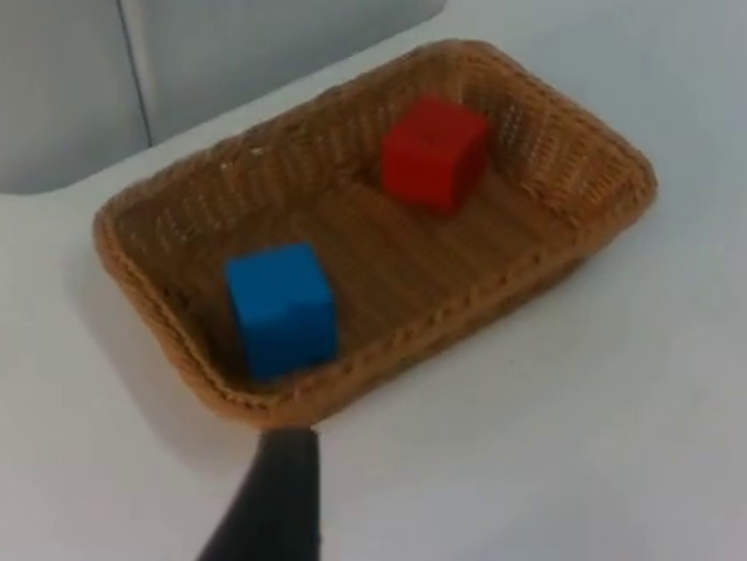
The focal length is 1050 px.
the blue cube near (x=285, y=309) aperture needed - 2.0 inches
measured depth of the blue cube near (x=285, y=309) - 21.8 inches
